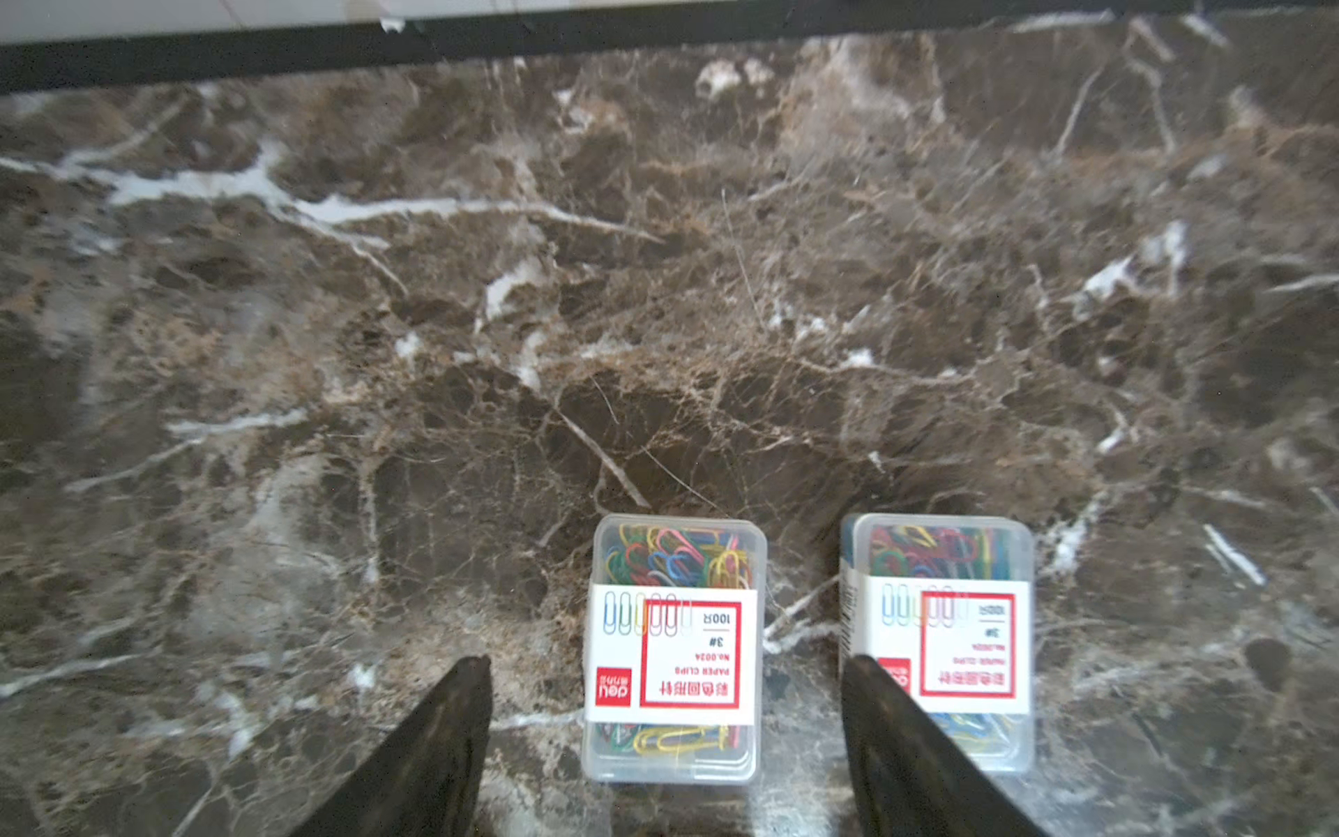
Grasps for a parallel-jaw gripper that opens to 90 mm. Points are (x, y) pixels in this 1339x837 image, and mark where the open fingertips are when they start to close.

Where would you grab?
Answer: [[559, 625], [786, 631]]

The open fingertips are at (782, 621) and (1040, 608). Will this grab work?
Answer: Yes

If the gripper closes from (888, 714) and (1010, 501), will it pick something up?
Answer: Yes

